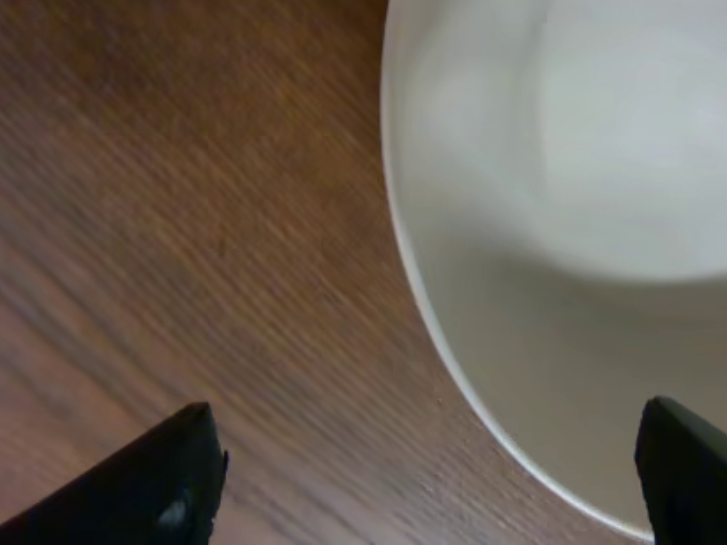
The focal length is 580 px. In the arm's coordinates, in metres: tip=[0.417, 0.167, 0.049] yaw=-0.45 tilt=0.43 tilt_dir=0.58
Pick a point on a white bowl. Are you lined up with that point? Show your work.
White bowl: pixel (690, 136)
Spot straight below the gripper: (379, 332)
Offset right in the image ≈ 0.094 m
Offset up in the image ≈ 0.056 m
Image right, in the arm's axes = (cos(yaw), sin(yaw)) = (cos(-0.45), sin(-0.45)) = (0.900, -0.435)
Image up, in the arm's axes = (-sin(yaw), cos(yaw)) = (0.435, 0.900)
Move = offset right * image right + offset up * image up = 0.094 * (0.900, -0.435) + 0.056 * (0.435, 0.900) = (0.109, 0.010) m
Target = tip + move = (0.417, 0.167) + (0.109, 0.010) = (0.526, 0.177) m
Length of the move = sqrt(0.109^2 + 0.010^2) = 0.109 m
Lined up (within 0.02 m)? 0.109 >= 0.02, so no
